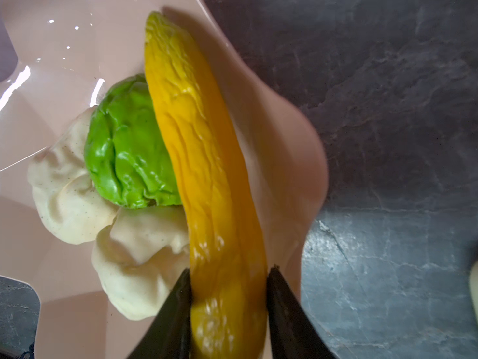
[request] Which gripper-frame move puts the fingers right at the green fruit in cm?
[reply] 4.3 cm to the left / 4.8 cm up / 3.0 cm forward
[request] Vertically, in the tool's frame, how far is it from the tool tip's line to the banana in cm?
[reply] 5.7 cm up
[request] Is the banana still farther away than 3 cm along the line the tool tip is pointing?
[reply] no
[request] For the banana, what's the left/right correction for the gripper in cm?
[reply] 0.9 cm to the left
